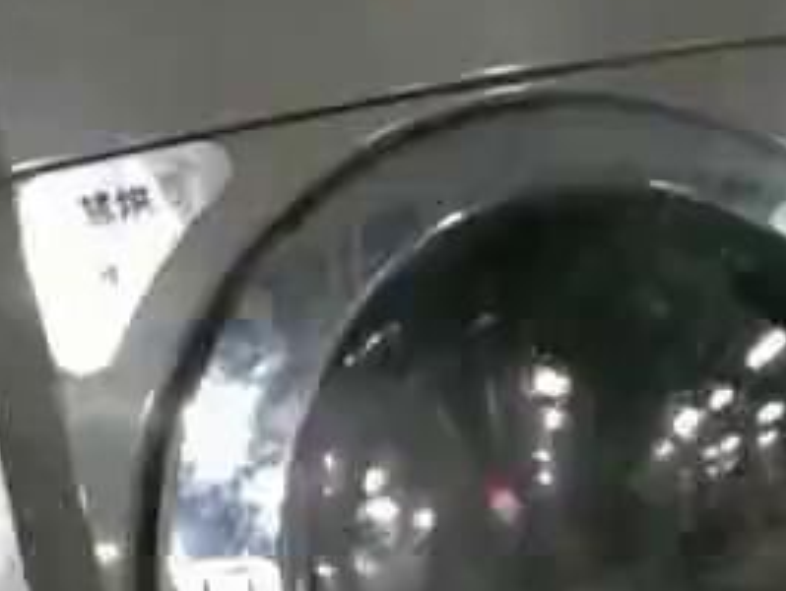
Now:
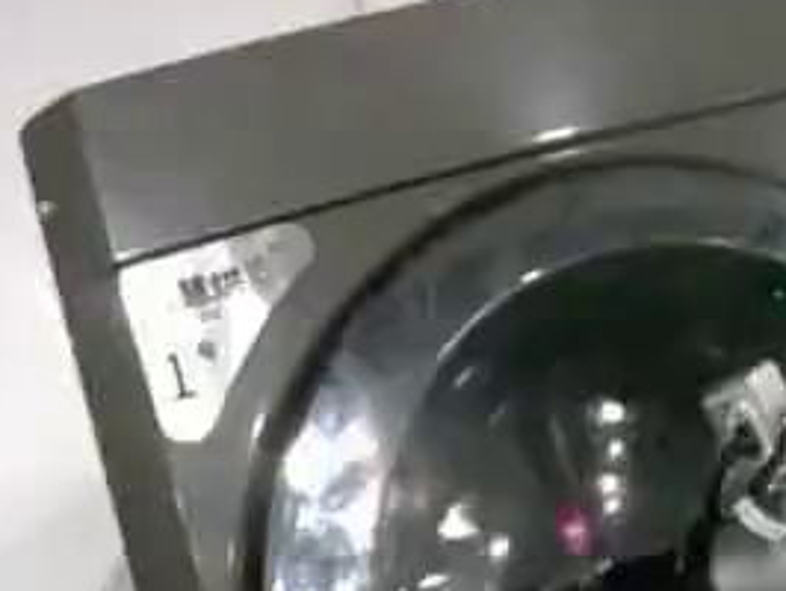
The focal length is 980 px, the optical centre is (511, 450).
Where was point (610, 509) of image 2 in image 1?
[543, 477]
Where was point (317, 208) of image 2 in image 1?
[238, 128]
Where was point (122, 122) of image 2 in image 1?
[24, 22]
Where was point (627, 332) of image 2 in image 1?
[570, 281]
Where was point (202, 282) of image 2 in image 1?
[106, 200]
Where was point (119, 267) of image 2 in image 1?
[17, 178]
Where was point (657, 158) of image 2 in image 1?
[608, 98]
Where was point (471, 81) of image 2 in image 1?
[412, 6]
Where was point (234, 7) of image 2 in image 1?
out of view
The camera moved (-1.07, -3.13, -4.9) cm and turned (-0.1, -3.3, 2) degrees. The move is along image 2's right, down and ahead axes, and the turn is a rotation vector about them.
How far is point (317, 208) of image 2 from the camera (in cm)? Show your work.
Same point in image 1: (238, 128)
Lens distortion: small
With the camera's turn undone = (238, 128) rotated by (0.1, 3.3, -2) degrees = (287, 139)
Shift in y = 139 - 208 = -69 px
Pixels from centre = 139 - 450 = -311 px
Depth = (focal length × move down - pixels from centre × move ahead) / shift = (980 × (-3.13) - (-311) × (-4.9)) / (-69) = (-3067.4 - 1523.9) / (-69) = -4591.3 / (-69) = 66.5 cm
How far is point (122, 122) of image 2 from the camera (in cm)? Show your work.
Same point in image 1: (24, 22)
Lens distortion: small
With the camera's turn undone = (24, 22) rotated by (0.1, 3.3, -2) degrees = (78, 47)
Shift in y = 47 - 122 = -75 px
Pixels from centre = 47 - 450 = -403 px
Depth = (focal length × move down - pixels from centre × move ahead) / shift = (980 × (-3.13) - (-403) × (-4.9)) / (-75) = (-3067.4 - 1974.7) / (-75) = -5042.1 / (-75) = 67.2 cm
